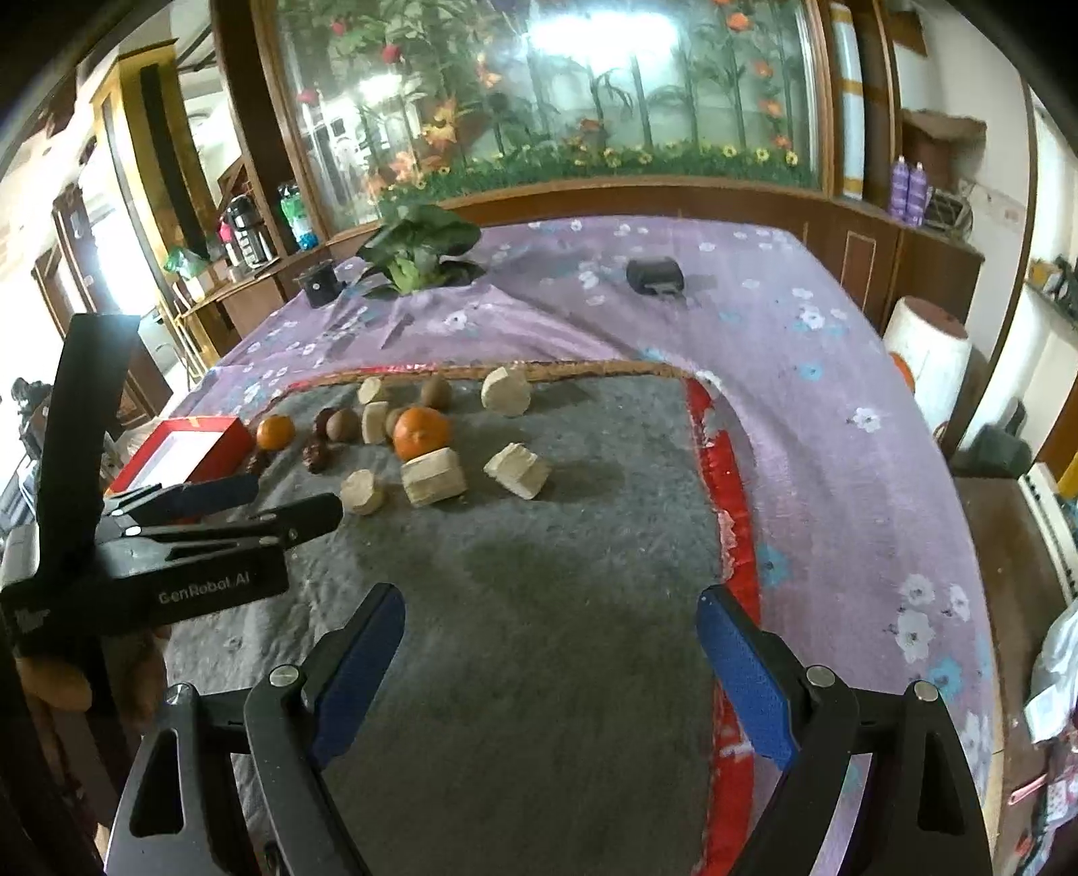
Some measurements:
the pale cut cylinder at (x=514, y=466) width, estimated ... 2.8 cm.
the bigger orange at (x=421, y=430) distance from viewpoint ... 22.4 cm.
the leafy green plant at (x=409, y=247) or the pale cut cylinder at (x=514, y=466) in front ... The pale cut cylinder.
